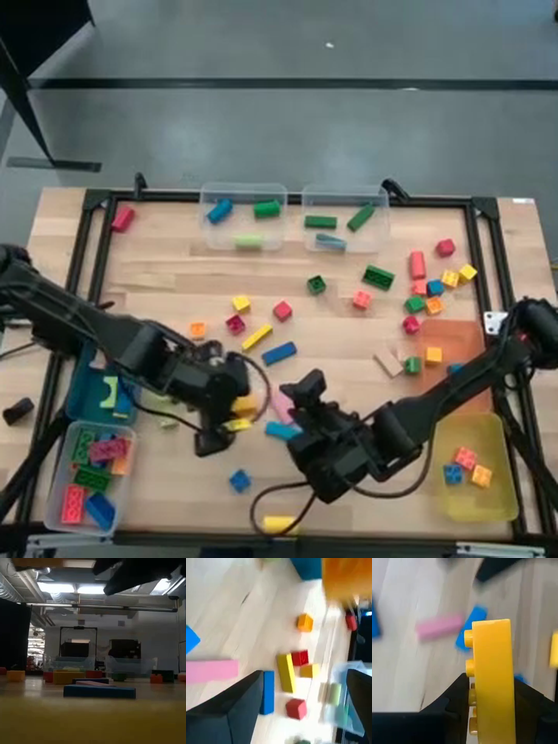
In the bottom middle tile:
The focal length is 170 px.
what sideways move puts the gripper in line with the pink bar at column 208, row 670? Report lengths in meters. Around 0.105 m to the left.
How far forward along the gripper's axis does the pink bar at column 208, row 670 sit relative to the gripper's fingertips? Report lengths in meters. The pink bar at column 208, row 670 is 0.083 m ahead.
